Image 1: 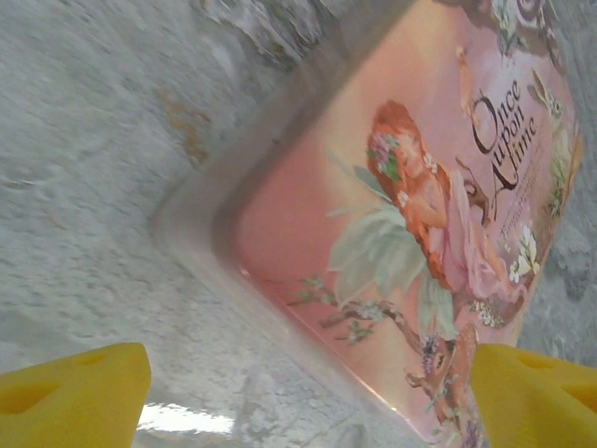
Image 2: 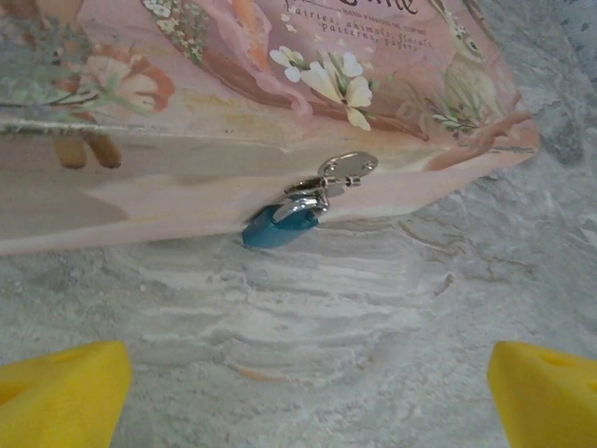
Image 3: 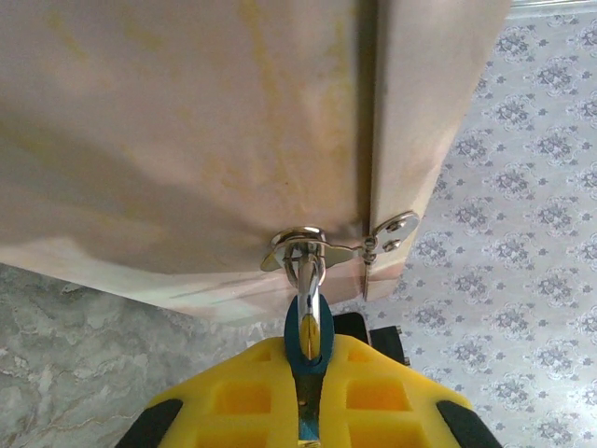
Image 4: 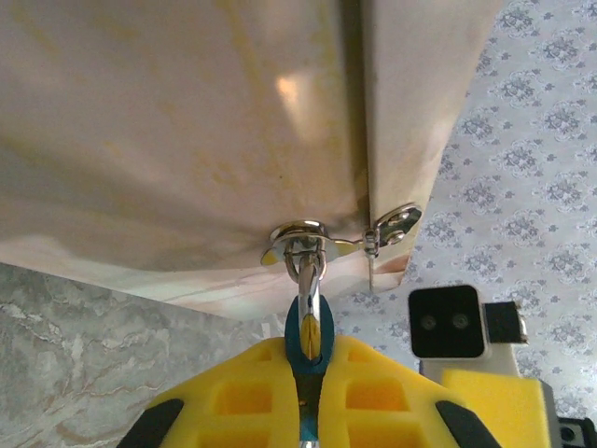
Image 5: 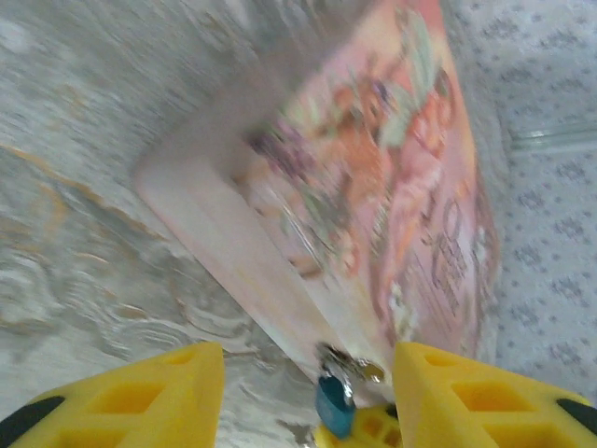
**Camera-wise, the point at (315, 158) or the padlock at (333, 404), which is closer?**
The point at (315, 158)

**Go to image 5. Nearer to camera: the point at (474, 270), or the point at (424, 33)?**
The point at (424, 33)

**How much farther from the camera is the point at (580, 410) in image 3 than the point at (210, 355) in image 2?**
17.0 in

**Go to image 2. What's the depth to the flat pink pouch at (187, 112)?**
3.4 in

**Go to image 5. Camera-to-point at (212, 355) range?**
3.3 in

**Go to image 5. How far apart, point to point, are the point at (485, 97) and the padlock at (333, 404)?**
23.1 in

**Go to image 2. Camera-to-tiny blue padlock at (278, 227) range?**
5.7 in

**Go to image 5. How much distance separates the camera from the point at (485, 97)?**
23.6 in

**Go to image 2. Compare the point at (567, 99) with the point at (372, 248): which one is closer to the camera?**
The point at (372, 248)

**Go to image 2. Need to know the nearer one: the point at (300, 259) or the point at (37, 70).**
The point at (37, 70)

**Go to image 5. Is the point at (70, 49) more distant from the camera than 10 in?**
No

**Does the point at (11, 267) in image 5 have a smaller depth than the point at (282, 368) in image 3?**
No

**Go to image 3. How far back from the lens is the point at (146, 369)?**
7.8 in

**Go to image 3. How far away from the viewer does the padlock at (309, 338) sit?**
3.0 in

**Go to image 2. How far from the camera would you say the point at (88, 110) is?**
2.9 in

